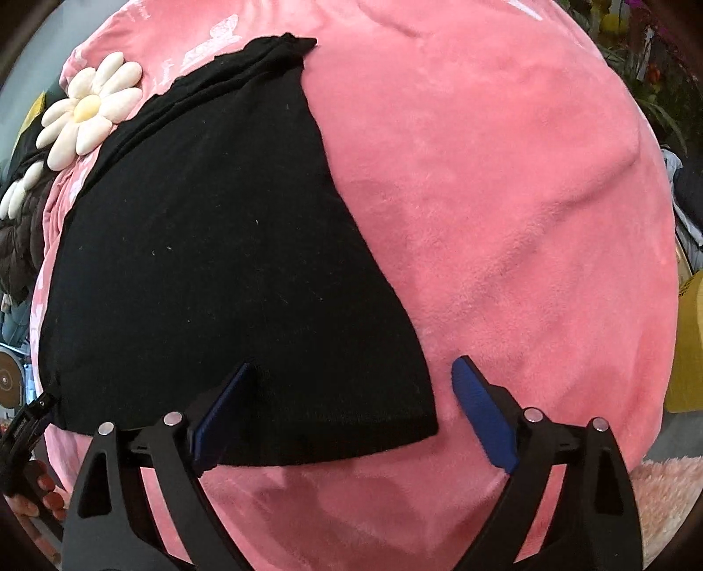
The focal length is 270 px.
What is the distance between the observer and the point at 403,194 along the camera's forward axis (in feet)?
0.45

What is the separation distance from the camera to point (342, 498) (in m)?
0.10

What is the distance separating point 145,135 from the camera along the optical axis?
0.21m

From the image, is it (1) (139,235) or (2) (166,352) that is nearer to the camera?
(2) (166,352)

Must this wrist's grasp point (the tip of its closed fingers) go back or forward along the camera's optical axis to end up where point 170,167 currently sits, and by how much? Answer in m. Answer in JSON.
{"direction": "forward", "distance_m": 0.036}

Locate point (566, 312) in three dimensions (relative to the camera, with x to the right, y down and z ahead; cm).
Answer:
(11.2, 1.4, 10.7)

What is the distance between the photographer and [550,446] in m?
0.05

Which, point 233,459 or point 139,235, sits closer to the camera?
point 233,459

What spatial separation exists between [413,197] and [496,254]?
2.08 inches

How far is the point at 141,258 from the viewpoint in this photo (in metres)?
0.14

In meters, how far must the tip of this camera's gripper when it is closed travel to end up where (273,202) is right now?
0.09

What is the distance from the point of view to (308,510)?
0.10 meters

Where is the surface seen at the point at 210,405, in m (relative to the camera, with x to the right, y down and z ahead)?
(-0.048, 0.041, 0.078)

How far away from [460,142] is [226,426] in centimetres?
19.8

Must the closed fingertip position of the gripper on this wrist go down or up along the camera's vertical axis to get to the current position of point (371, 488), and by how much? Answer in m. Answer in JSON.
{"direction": "down", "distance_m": 0.054}

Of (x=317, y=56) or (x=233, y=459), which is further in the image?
(x=317, y=56)

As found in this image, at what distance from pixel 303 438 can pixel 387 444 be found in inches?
1.42

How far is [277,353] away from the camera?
0.11 meters

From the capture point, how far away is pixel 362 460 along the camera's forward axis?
10.0 centimetres

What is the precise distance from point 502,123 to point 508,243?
0.11m

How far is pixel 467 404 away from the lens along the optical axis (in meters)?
0.09

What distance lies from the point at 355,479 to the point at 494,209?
15.2 centimetres

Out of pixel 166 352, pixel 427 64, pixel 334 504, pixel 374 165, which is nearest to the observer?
pixel 334 504

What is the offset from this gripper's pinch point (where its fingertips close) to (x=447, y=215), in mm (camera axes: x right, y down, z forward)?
(50, -73, 2)

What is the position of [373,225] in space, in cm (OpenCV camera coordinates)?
(1.2, -3.0, 13.3)

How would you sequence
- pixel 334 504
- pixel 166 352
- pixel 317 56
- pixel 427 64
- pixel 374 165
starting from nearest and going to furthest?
1. pixel 334 504
2. pixel 166 352
3. pixel 374 165
4. pixel 427 64
5. pixel 317 56

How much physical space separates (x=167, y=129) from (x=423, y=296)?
284 millimetres
